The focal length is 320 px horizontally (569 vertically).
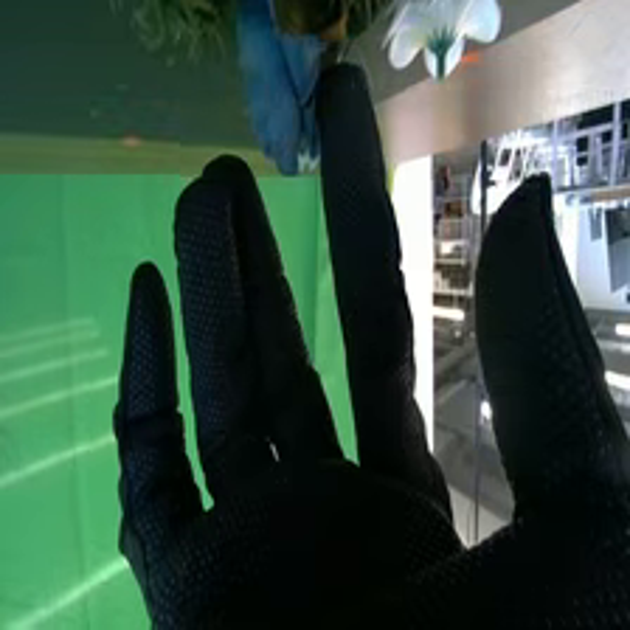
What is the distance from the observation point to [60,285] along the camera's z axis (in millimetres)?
620

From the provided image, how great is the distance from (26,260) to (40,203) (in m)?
0.06

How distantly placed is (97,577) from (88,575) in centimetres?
1.7

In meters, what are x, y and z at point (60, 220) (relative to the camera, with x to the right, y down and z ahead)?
(-0.503, -0.101, 0.615)

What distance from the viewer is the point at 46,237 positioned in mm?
604

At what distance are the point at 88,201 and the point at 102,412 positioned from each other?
251 millimetres

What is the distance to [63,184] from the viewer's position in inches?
24.27

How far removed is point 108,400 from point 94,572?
0.692ft

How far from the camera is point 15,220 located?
0.58 meters

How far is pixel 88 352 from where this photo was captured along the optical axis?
0.66 meters

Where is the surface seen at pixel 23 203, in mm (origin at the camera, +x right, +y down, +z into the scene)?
(-543, -113, 582)

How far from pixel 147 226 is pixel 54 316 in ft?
0.65

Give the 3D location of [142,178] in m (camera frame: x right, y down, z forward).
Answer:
(-0.392, -0.168, 0.703)

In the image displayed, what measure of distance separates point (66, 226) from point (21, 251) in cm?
7.2

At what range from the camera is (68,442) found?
25.33 inches

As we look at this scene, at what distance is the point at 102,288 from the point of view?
0.67m

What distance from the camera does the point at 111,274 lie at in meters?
0.67

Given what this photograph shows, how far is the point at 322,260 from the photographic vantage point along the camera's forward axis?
103.6 cm
